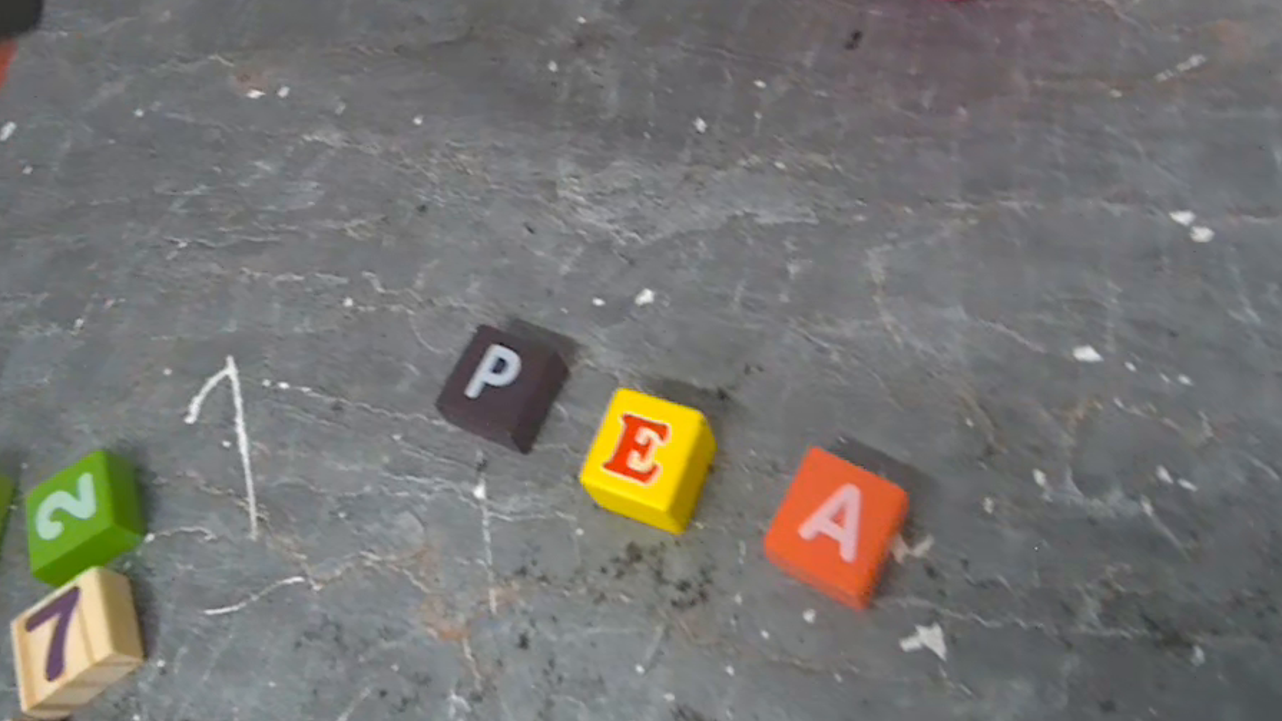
> If you removed whichever of the orange block at pixel x=837, y=523 or the green cube at pixel x=83, y=518 is further right in the image, which would remain?
The green cube.
> Seen from the camera, in which direction would pushing the orange block at pixel x=837, y=523 sideways never bring it nearer to the green cube at pixel x=83, y=518: right or left?
Right.
